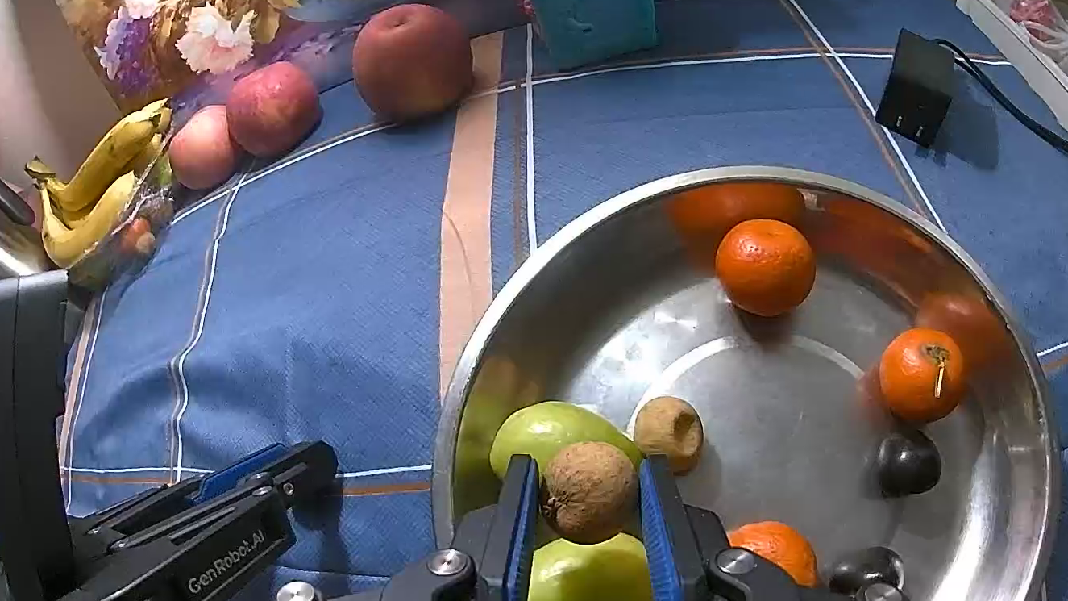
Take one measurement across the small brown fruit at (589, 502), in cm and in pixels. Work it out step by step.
Actual size: about 2.6 cm
Edges: (589, 442), (589, 543)
Apparent size = 543 - 442 = 101 px
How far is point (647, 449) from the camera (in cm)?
16.5
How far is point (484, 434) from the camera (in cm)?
17.3
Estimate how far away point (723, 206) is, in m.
0.194
